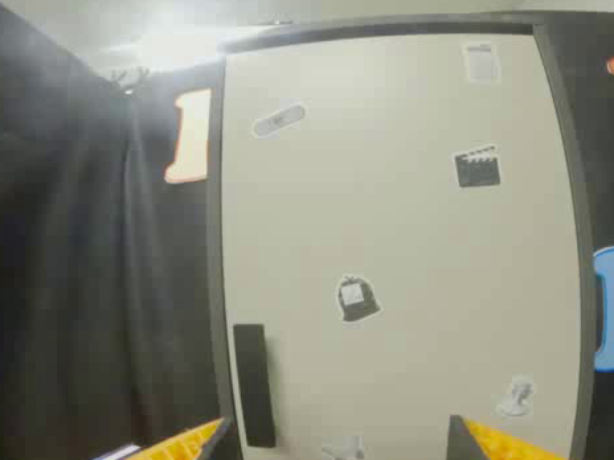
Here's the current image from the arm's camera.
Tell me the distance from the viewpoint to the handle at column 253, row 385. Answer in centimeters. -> around 38.6 centimetres
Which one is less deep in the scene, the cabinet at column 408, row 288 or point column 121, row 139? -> the cabinet at column 408, row 288
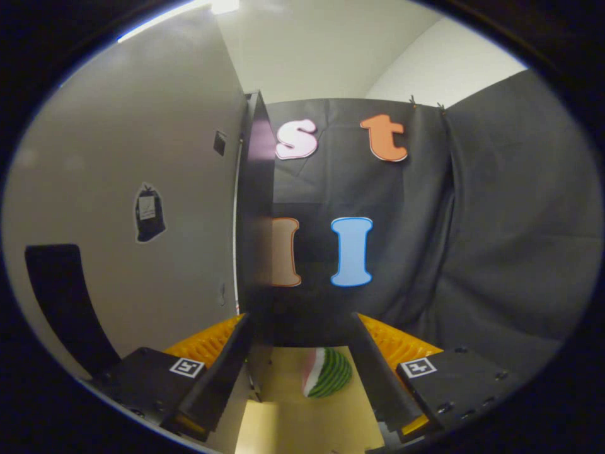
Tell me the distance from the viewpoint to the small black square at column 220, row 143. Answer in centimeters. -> around 29.7 centimetres
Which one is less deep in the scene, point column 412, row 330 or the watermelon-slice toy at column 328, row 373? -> the watermelon-slice toy at column 328, row 373
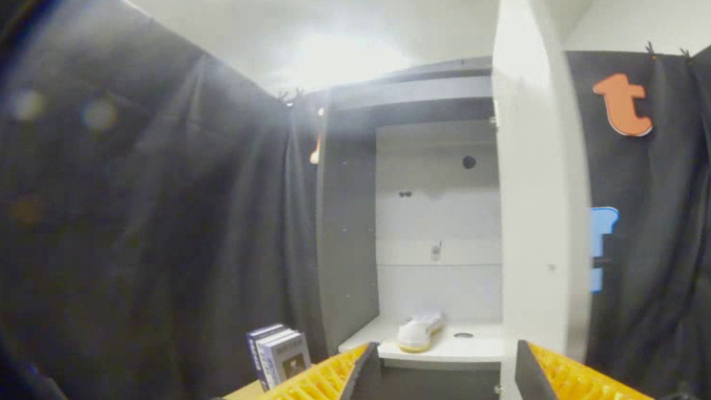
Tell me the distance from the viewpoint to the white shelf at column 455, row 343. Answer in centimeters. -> around 55.3 centimetres
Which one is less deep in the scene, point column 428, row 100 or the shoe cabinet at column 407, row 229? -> point column 428, row 100
